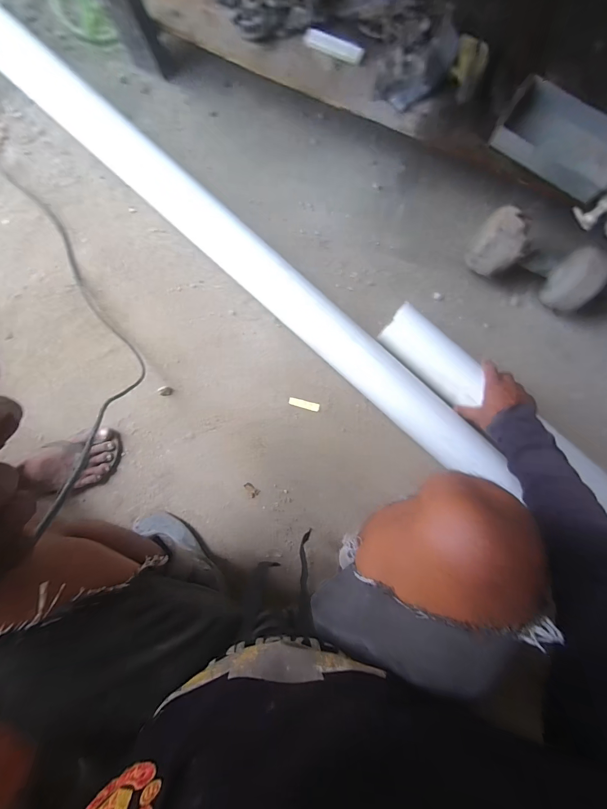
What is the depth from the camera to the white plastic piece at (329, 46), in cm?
59.5
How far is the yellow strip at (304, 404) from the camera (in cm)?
68.2
